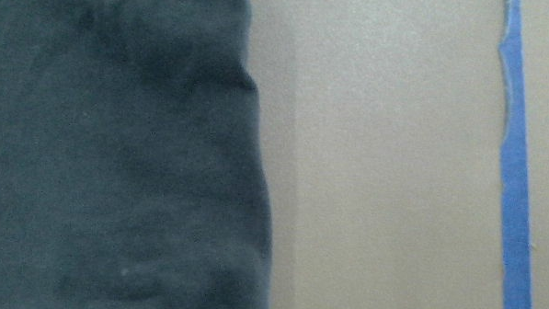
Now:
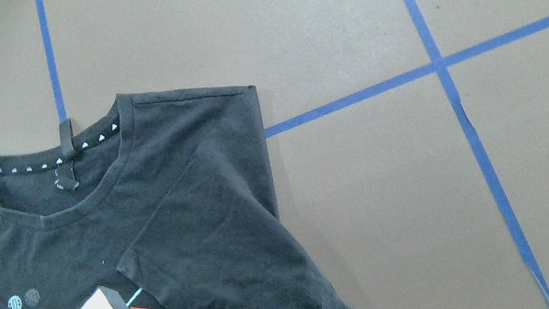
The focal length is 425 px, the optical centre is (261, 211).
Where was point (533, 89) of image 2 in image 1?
out of view
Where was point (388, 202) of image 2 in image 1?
out of view
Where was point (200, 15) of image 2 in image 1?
out of view
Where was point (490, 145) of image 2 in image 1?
out of view
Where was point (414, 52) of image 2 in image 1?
out of view
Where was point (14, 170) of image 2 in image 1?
out of view
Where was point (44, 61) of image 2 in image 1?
out of view
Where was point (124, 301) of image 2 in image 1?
out of view
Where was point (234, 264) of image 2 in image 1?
out of view
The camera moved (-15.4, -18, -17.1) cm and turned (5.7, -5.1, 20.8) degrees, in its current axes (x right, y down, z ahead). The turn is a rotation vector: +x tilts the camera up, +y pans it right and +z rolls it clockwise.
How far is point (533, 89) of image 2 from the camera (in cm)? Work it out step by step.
Match in image 1: out of view, so can't triangulate
Depth by eye ≈ 38.1 cm
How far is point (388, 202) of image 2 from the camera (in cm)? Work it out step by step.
Match in image 1: out of view, so can't triangulate
Depth by eye ≈ 39.1 cm
